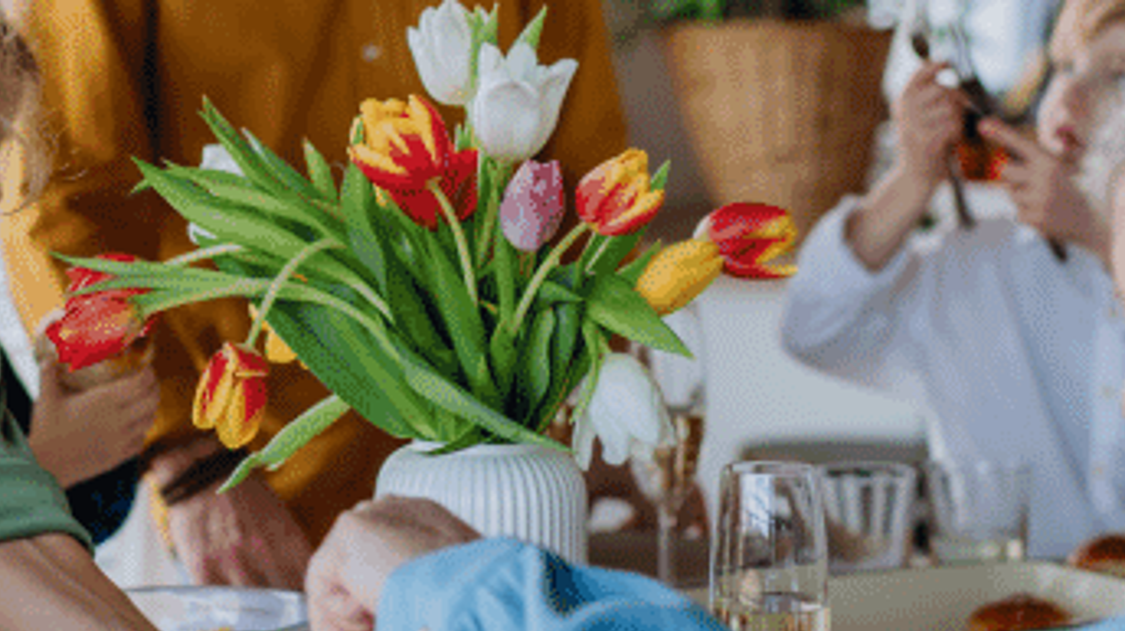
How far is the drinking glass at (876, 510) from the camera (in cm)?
168.8
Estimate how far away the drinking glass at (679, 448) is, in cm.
176.0
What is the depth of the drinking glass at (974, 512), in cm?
175.0
